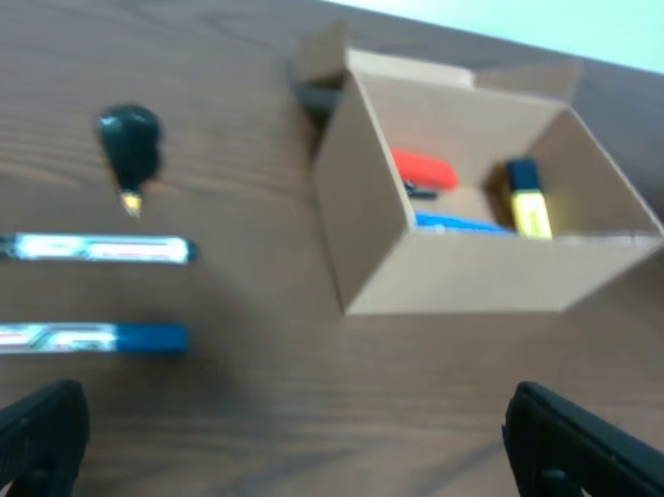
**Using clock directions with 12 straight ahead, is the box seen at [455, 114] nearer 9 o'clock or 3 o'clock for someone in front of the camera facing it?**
9 o'clock

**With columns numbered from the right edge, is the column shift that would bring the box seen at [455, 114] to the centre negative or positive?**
Positive

